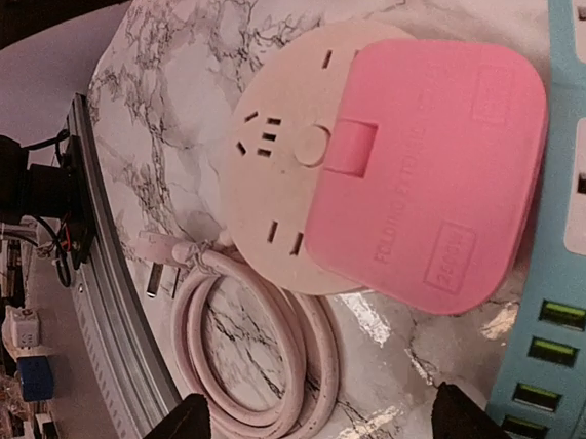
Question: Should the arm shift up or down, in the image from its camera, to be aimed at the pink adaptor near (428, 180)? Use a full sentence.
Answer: To line up on the pink adaptor near (428, 180), the camera view shows the gripper should go up.

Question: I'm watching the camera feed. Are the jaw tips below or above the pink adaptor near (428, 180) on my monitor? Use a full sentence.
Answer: The jaw tips appear below the pink adaptor near (428, 180) in the photo.

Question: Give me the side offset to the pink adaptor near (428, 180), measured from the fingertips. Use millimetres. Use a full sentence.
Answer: Measured sideways from the fingers, the position of the pink adaptor near (428, 180) is 24 millimeters right.

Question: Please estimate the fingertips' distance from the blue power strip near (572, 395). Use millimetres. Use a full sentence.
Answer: Measured at the fingertips, my distance to the blue power strip near (572, 395) is 69 millimeters.

